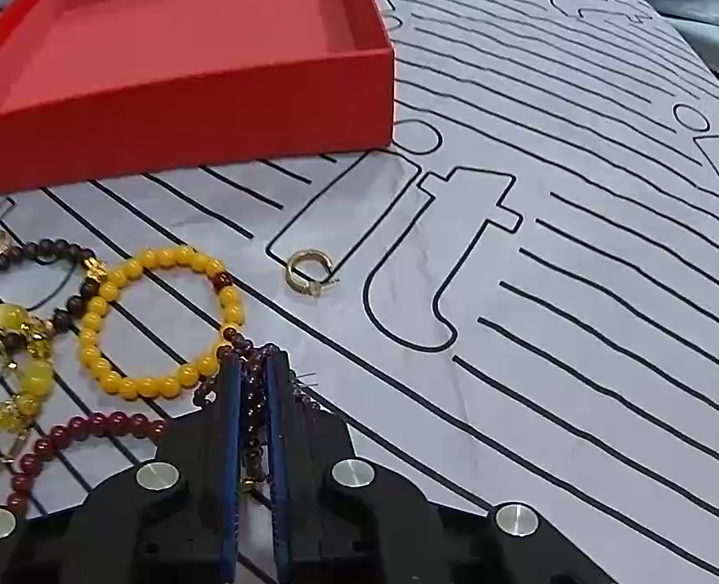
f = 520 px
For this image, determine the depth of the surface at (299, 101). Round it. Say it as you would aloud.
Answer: Twenty centimetres
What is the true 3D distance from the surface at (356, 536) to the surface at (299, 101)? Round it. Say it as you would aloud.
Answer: Seventeen centimetres
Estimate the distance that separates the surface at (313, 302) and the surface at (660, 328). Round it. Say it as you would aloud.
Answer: Fourteen centimetres
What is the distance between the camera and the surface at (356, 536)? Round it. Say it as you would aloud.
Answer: Seven centimetres
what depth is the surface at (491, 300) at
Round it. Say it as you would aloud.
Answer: Nineteen centimetres
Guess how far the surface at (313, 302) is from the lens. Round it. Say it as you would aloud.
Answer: Nineteen centimetres
